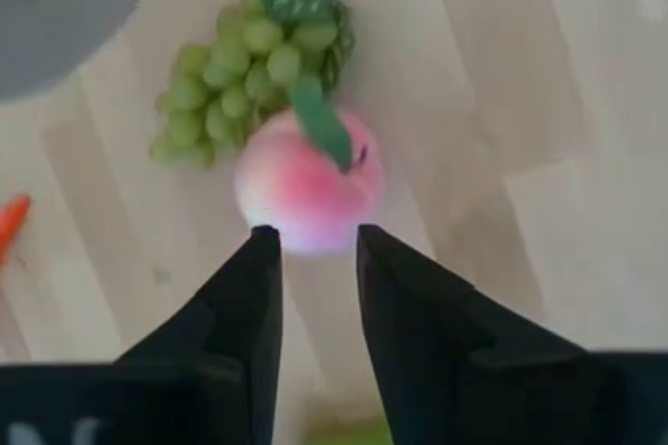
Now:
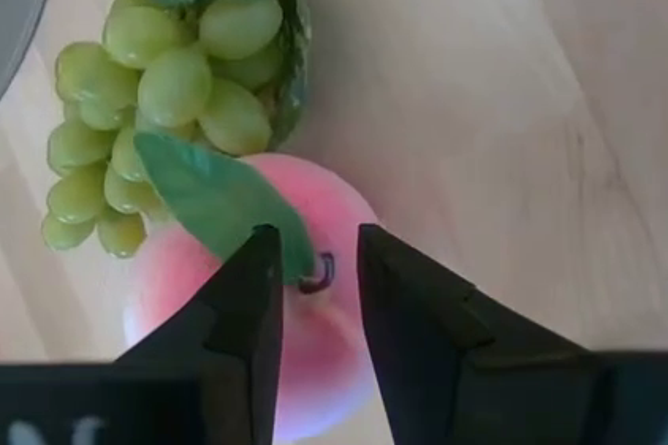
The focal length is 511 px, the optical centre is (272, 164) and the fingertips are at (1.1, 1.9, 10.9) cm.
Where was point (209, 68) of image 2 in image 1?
[299, 55]
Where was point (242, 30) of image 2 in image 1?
[319, 37]
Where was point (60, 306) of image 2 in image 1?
[112, 221]
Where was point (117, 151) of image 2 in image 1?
[227, 100]
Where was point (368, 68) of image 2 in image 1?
[373, 66]
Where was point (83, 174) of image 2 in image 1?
[188, 116]
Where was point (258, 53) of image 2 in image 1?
[324, 50]
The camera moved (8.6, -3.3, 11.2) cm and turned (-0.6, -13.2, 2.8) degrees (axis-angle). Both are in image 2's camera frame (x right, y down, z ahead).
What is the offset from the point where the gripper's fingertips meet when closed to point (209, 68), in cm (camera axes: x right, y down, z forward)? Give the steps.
Match in image 1: (299, 55)
Lens distortion: small
With the camera's turn undone = (299, 55) rotated by (0.6, 13.2, -2.8) degrees = (415, 41)
Parallax in x = 415 - 209 = 206 px
Pixels from centre = 415 - 272 = 143 px
Depth = (focal length * move right - pixels from centre * move ahead) / parallax = (511 * 8.6 - 143 * 11.2) / 206 = (4394.6 - 1601.6) / 206 = 2793 / 206 = 13.6 cm
Right of the camera = (x - centre x) * depth / focal length = (209 - 272) * 13.6 / 511 = -1.7 cm
Down from the camera = (y - centre y) * depth / focal length = (68 - 164) * 13.6 / 511 = -2.6 cm
From the fingertips = (right, down, depth) - fingertips = (-1.7, -2.6, 13.6) - (1.1, 1.9, 10.9) = (-2.8, -4.5, 2.7) cm
Between the fingers? no
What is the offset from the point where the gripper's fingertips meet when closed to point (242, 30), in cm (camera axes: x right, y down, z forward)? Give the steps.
Match in image 1: (319, 37)
Lens distortion: small
With the camera's turn undone = (319, 37) rotated by (0.6, 13.2, -2.8) degrees = (436, 20)
Parallax in x = 436 - 242 = 194 px
Pixels from centre = 436 - 272 = 164 px
Depth = (focal length * move right - pixels from centre * move ahead) / parallax = (511 * 8.6 - 164 * 11.2) / 194 = (4394.6 - 1836.8) / 194 = 2557.8 / 194 = 13.2 cm
Right of the camera = (x - centre x) * depth / focal length = (242 - 272) * 13.2 / 511 = -0.8 cm
Down from the camera = (y - centre y) * depth / focal length = (30 - 164) * 13.2 / 511 = -3.5 cm
From the fingertips = (right, down, depth) - fingertips = (-0.8, -3.5, 13.2) - (1.1, 1.9, 10.9) = (-1.9, -5.4, 2.3) cm
Between the fingers? no
